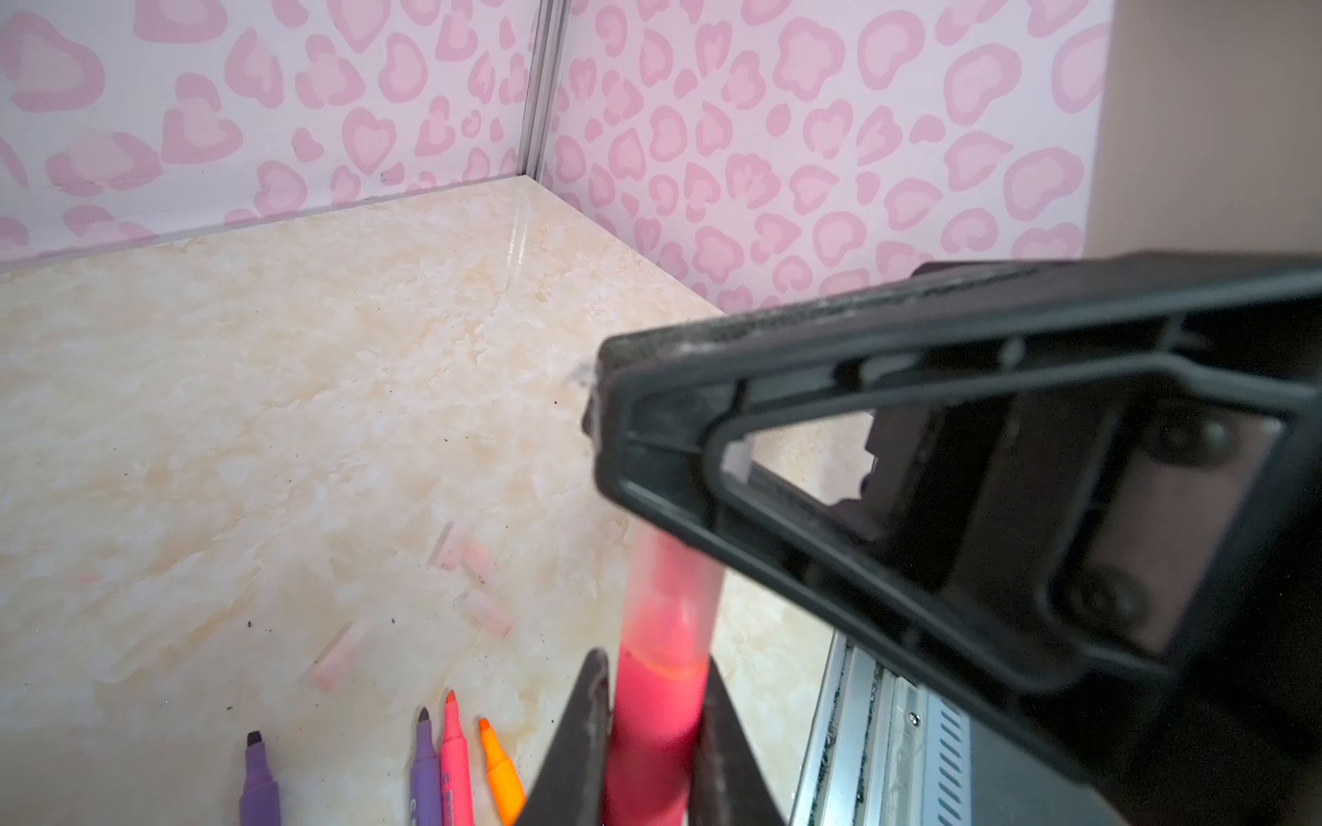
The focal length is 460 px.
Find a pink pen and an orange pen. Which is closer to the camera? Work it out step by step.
Pink pen: pixel (663, 669), depth ≈ 6.6 cm
Orange pen: pixel (507, 789), depth ≈ 26.2 cm
Compare the depths: 6.6 < 26.2
Closer to the camera: pink pen
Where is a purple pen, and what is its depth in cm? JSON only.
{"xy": [259, 793], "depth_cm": 23.0}
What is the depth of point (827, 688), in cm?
38.2
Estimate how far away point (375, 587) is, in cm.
31.7
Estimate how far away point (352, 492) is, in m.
0.353
